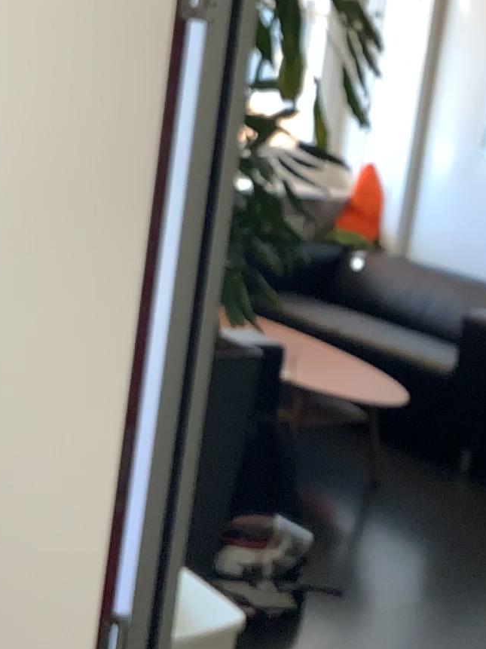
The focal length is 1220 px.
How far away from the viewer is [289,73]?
2.71 m

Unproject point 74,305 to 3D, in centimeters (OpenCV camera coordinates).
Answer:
(-28, -3, 209)

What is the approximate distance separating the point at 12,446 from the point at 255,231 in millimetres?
962

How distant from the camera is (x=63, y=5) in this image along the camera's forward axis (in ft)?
6.68

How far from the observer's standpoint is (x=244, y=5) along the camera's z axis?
2033 mm

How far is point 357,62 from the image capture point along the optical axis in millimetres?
2932

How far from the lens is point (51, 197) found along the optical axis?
2.09 metres

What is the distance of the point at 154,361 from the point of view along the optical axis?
208 cm

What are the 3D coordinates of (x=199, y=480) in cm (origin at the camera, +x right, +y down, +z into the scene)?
(-11, 39, 311)

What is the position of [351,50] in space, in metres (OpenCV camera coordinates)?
(0.26, -0.66, 2.93)

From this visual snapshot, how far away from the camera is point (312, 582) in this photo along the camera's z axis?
3.55 meters

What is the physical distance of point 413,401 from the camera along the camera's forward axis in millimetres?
4804

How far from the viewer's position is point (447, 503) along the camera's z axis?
443 cm
